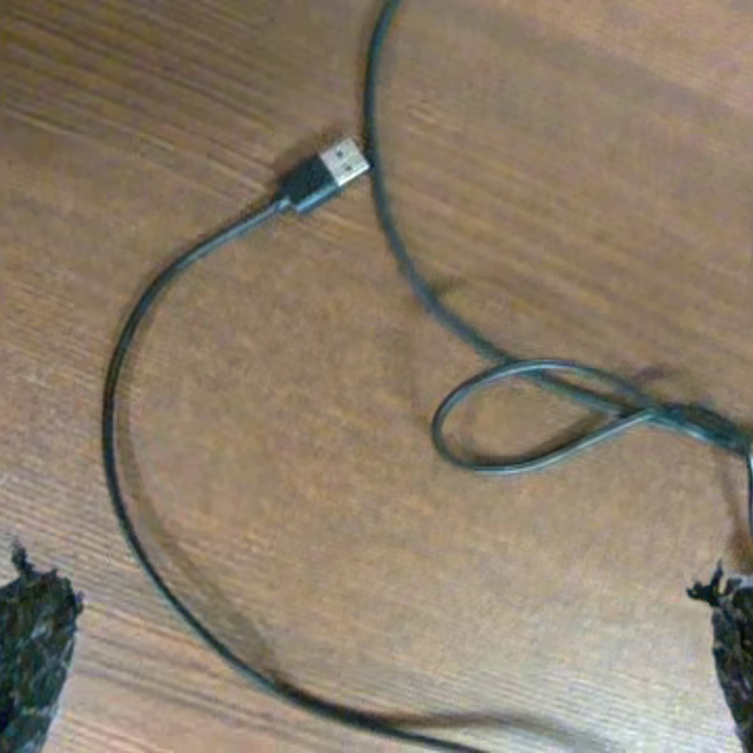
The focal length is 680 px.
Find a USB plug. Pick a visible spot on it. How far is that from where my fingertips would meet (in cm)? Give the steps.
Where the fingertips would meet: at (402, 618), depth ≈ 9.5 cm
USB plug: at (316, 178), depth ≈ 22.7 cm
Ahead = object depth − fingertip depth = 22.7 − 9.5 = 13.2 cm
Right of the fingertips ≈ -3.0 cm
Down from the fingertips ≈ -10.0 cm
Total distance = √(ahead² + right² + down²) = √(13.2² + (-3.0)² + (-10.0)²) = 16.8 cm
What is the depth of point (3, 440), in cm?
22.1
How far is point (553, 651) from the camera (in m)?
0.23
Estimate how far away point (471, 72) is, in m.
0.24
